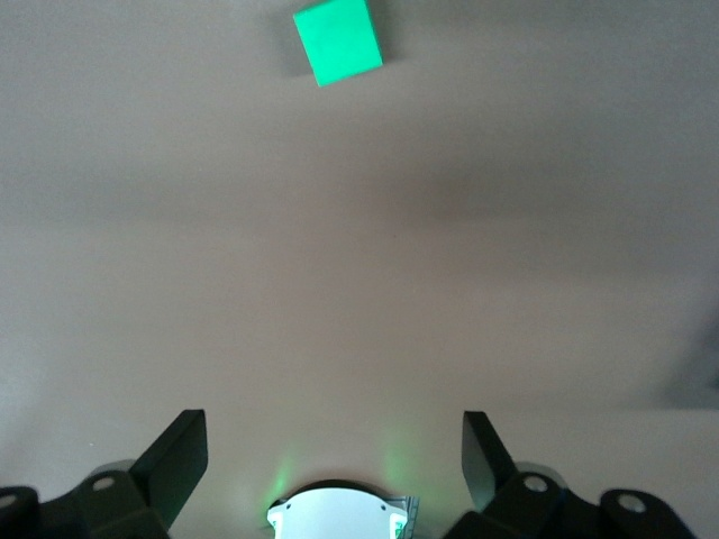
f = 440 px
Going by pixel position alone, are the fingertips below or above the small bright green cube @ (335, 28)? below
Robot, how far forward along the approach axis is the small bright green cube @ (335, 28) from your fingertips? 2.3 inches
